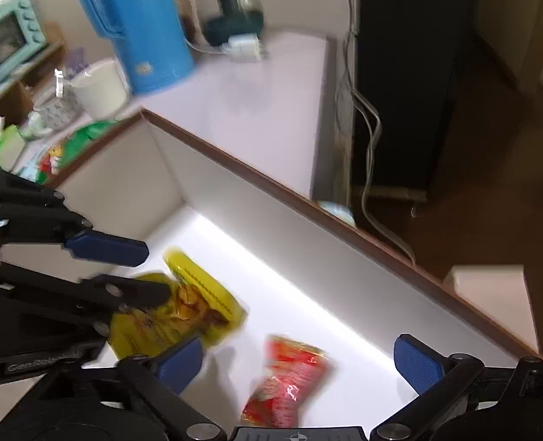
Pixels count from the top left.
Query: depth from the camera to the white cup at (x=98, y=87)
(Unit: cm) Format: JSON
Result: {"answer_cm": 44.9}
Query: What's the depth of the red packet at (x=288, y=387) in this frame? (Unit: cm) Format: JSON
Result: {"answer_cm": 20.1}
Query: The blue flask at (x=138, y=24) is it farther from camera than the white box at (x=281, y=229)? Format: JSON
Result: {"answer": true}
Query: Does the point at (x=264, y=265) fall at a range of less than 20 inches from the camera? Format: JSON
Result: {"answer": true}
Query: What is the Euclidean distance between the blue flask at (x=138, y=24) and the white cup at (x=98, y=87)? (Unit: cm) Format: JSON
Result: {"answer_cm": 12.1}
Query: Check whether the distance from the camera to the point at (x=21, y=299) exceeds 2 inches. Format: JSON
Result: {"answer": true}
